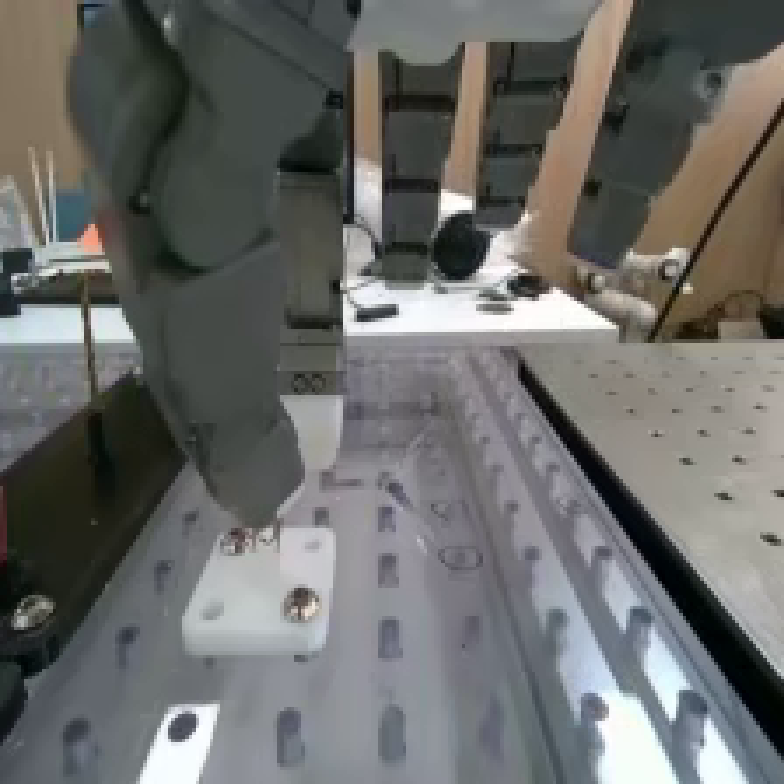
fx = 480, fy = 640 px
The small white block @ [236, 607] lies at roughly 137mm from the camera.
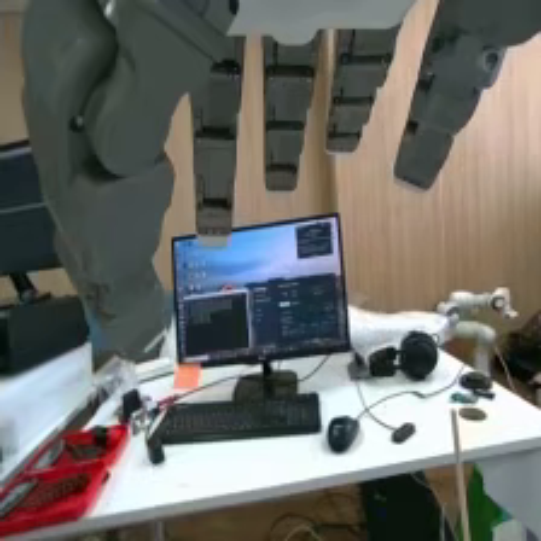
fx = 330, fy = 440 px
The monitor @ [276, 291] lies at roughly 1033mm from the camera.
